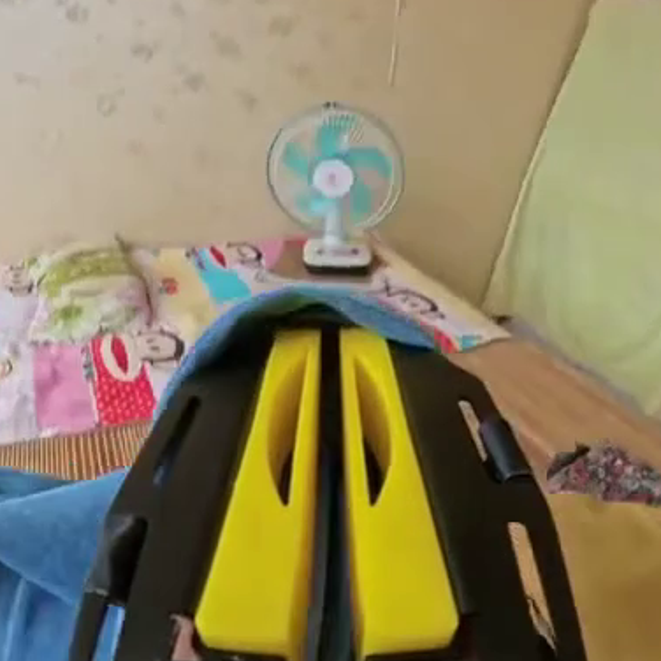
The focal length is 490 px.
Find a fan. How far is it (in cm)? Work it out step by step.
Location: (336, 169)
Edge pixels: (287, 213), (401, 162)
Span in pixels = √((401 − 287)² + (213 − 162)²) = 125 px
Real span ≈ 27.0 cm
Depth = focal length × real span / span in pixels = 490 × 27.0 / 125 = 105.8 cm
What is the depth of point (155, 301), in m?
0.941
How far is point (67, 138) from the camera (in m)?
0.959
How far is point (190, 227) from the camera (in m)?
1.170
